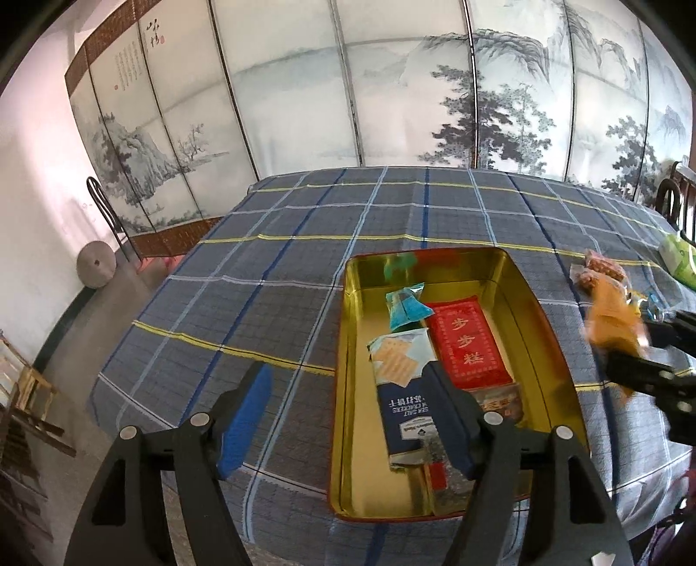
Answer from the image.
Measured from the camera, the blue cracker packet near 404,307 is 25 cm away.
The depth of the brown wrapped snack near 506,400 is 17 cm.
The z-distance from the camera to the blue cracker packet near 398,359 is 22 cm.
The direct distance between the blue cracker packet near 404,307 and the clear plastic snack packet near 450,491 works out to 17 cm.
